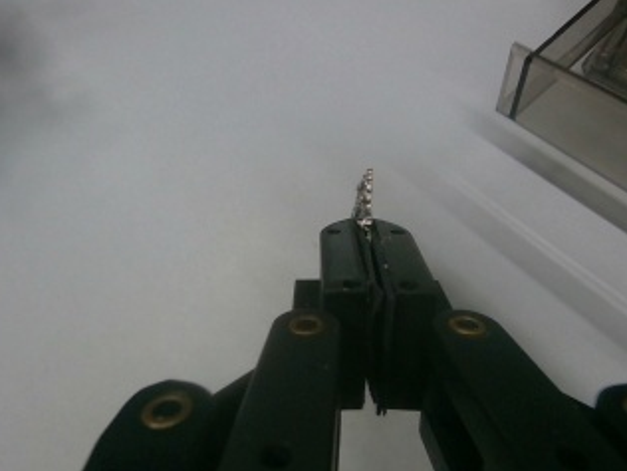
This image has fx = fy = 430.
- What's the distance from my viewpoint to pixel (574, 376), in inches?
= 5.5
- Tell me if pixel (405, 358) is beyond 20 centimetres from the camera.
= No.
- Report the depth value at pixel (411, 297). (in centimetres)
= 7.6
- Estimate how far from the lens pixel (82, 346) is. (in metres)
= 0.170
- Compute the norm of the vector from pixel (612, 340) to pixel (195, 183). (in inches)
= 7.0
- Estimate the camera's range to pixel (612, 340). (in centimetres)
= 14.3
